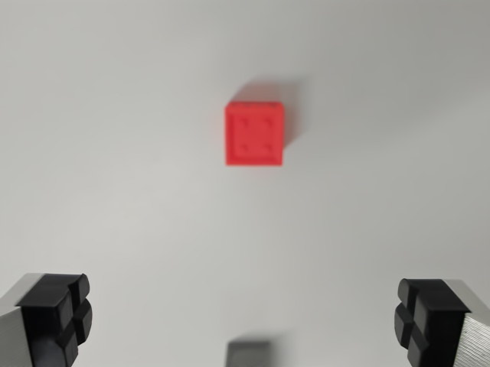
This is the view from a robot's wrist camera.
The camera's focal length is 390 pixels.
The real-world width of the red cube is close to 53 mm.
The red cube sits 352 mm from the camera.
